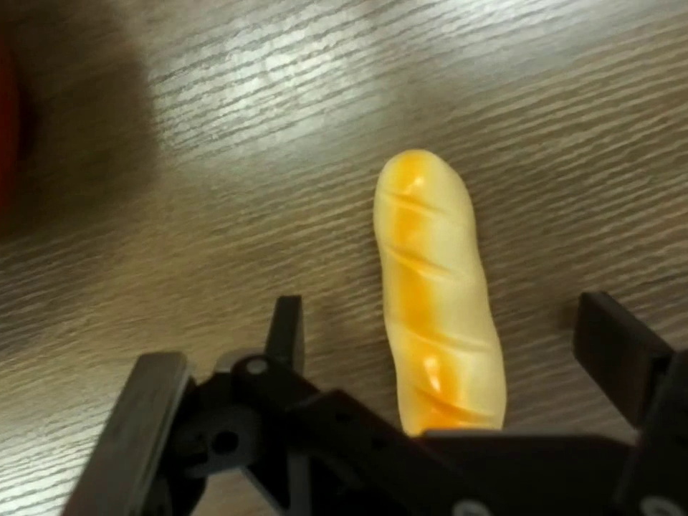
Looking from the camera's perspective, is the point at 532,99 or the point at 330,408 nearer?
the point at 330,408

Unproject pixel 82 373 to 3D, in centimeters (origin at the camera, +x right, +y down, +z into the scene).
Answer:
(-10.5, 4.6, 21.2)

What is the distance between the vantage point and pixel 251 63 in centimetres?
18.7

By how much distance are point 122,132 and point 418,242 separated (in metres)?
0.12

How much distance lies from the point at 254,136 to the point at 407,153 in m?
0.06

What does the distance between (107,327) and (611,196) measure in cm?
19.1

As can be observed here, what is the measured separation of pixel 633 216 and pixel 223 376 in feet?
0.46

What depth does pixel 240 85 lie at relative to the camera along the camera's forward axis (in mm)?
189

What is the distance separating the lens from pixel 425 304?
0.533 ft

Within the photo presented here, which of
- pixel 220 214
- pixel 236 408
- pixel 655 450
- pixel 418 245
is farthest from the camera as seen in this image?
pixel 220 214

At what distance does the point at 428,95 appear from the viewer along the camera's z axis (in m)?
0.18

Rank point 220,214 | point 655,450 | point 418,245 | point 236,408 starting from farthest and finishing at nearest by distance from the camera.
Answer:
point 220,214 → point 418,245 → point 236,408 → point 655,450

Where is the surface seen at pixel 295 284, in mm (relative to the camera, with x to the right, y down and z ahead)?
(-18, 10, 194)

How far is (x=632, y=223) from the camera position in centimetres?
17.3

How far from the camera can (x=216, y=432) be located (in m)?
0.11

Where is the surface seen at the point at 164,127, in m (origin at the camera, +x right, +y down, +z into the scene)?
(-0.066, -0.048, 0.194)

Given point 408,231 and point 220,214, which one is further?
point 220,214

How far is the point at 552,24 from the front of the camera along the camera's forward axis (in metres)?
0.17

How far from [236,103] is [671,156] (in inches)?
5.81

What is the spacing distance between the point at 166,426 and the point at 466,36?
150mm

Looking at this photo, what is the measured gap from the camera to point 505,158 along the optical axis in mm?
178

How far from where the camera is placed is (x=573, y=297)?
0.586 feet

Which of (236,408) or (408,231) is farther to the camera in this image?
(408,231)
